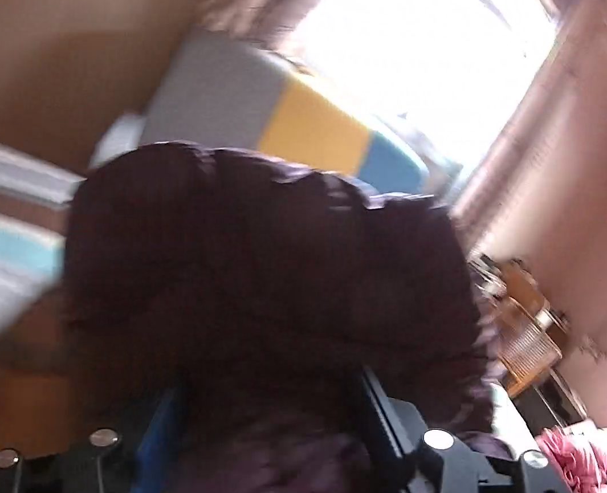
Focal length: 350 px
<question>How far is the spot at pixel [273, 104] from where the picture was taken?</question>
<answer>about 109.6 cm</answer>
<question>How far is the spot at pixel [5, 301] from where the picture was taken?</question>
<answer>about 14.5 cm</answer>
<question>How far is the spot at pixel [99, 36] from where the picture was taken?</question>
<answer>about 100.2 cm</answer>
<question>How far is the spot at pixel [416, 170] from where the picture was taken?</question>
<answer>about 146.5 cm</answer>
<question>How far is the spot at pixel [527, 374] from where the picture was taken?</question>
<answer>about 139.9 cm</answer>
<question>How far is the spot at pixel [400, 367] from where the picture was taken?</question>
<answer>about 11.7 cm</answer>
